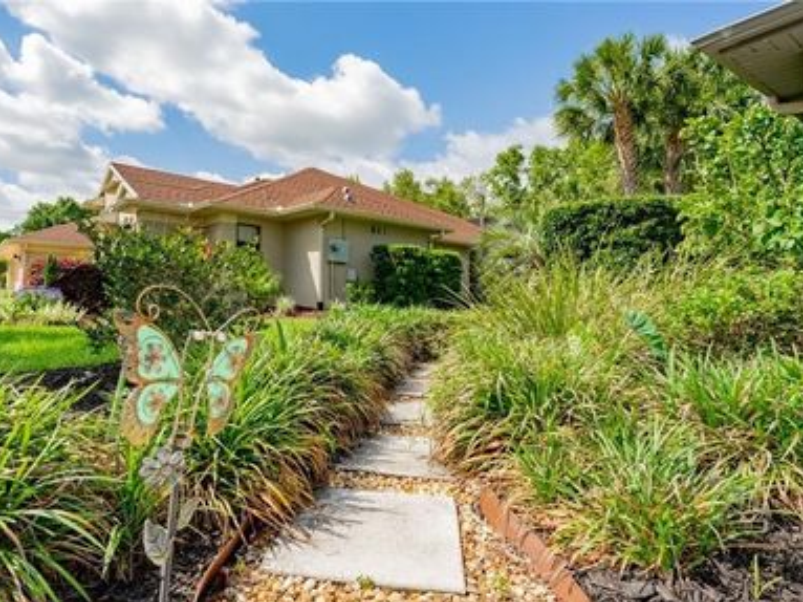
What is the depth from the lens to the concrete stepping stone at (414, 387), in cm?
576.6
